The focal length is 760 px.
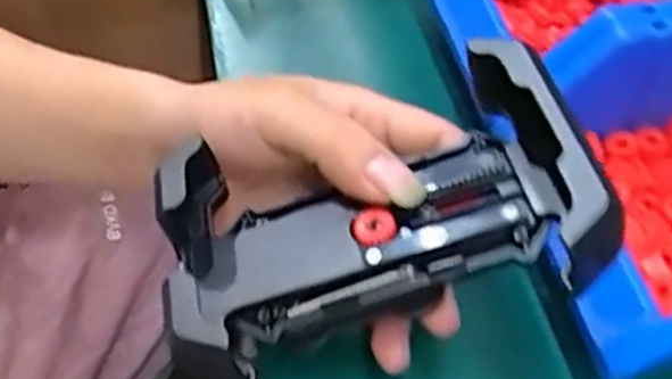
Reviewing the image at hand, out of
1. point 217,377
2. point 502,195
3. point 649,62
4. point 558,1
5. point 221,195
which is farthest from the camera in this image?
point 217,377

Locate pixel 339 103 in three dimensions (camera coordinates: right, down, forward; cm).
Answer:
(0.1, -3.3, 28.9)

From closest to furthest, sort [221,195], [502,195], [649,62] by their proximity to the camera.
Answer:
[502,195], [221,195], [649,62]

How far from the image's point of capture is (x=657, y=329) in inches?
9.94

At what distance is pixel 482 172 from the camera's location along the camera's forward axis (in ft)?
0.853

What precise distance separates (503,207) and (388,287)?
0.046m

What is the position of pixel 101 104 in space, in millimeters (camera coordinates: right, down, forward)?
(-99, -36, 317)

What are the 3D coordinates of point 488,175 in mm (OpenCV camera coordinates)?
(51, -5, 259)

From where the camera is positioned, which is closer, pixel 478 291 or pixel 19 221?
pixel 478 291

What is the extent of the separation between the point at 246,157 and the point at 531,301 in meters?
0.131

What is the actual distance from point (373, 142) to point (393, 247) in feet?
0.124

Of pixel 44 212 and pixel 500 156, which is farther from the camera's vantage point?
pixel 44 212

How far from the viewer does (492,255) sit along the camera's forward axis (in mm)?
239

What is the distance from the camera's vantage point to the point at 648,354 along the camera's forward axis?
10.09 inches

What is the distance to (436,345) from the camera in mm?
306

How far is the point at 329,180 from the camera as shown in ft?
0.858

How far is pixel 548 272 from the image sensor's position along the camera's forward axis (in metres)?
0.308

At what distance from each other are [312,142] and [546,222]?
8.1 centimetres

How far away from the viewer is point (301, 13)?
0.435 metres

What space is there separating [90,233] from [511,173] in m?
0.380

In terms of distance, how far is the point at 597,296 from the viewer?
27.0 cm

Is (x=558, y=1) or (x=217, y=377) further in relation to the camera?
(x=217, y=377)

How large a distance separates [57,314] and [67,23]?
0.655 feet
